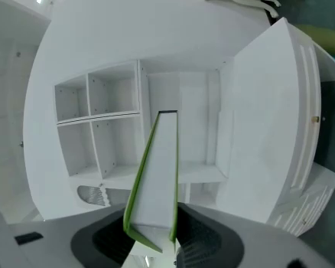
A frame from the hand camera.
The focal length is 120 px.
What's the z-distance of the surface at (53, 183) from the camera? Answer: 37.1 inches
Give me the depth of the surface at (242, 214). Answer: 17.6 inches
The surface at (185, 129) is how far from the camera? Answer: 33.6 inches
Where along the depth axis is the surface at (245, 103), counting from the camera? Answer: 20.0 inches
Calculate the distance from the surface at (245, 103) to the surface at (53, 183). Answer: 77.2 inches
